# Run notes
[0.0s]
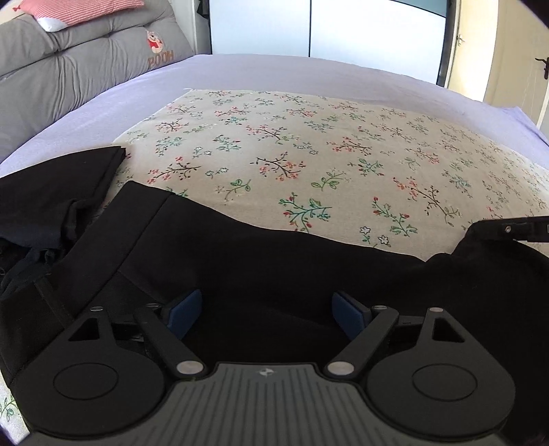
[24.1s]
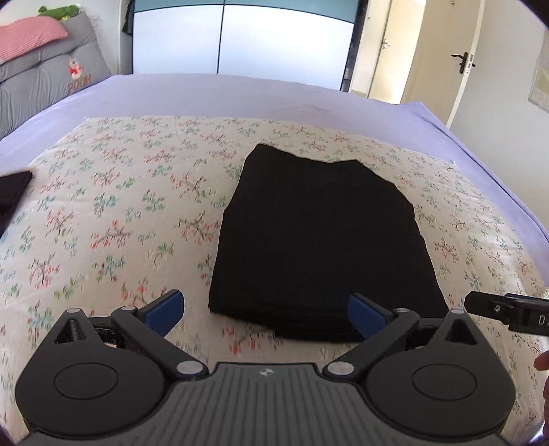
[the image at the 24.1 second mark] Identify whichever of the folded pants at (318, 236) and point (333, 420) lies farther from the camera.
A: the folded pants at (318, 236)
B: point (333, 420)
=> A
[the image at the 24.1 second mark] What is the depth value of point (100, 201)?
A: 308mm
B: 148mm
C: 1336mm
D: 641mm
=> A
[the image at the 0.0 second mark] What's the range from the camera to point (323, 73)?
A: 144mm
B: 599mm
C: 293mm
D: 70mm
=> B
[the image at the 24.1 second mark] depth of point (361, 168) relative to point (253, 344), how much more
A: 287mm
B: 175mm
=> B
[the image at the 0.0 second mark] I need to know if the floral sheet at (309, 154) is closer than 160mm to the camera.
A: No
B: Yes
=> A
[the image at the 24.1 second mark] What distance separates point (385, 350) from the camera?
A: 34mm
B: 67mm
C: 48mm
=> B
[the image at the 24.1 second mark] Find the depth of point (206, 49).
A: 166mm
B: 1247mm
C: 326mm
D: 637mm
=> B
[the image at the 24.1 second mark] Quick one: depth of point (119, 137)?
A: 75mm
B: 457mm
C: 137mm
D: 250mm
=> B
